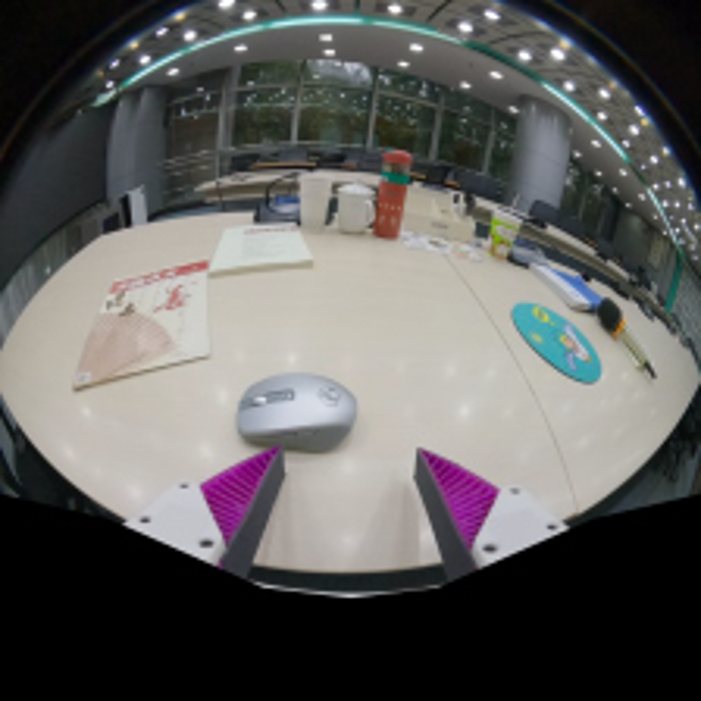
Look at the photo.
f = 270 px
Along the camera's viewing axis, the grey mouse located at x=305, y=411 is 19.8 centimeters out.
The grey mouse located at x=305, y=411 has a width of 6.0 centimeters.
